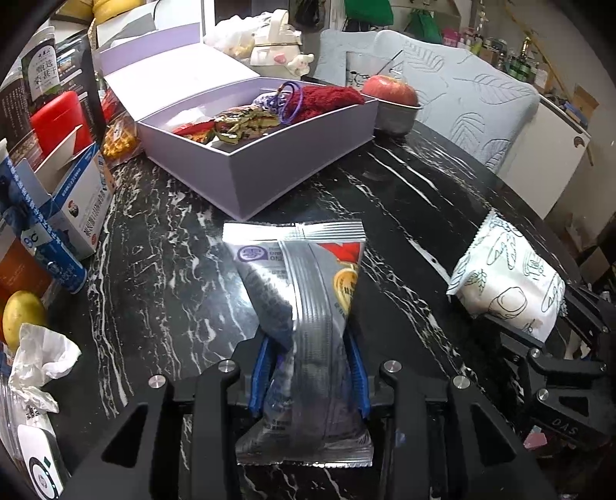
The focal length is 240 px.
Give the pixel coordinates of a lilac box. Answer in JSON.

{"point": [293, 169]}

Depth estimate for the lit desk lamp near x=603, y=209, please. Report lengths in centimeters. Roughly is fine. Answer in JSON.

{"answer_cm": null}

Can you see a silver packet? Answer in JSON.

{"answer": true}

